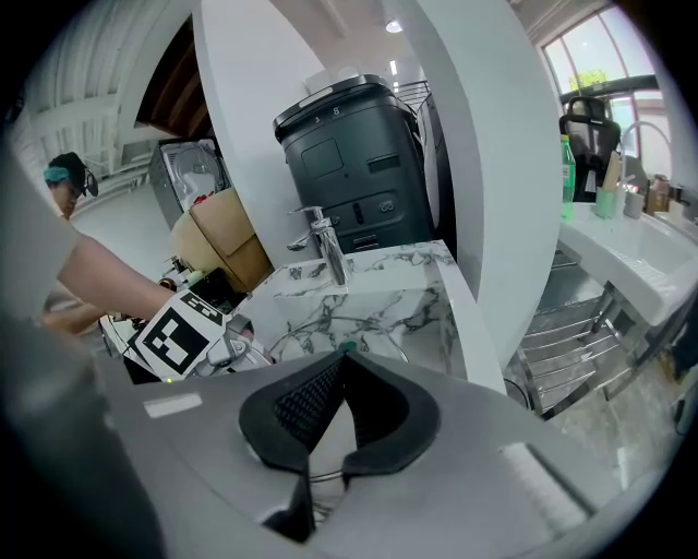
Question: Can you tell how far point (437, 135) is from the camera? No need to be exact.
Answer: 61 centimeters

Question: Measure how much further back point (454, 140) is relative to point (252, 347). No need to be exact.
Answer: 13 centimeters

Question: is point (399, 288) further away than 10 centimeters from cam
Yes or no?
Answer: yes

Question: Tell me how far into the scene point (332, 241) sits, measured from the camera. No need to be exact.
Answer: 32 centimeters

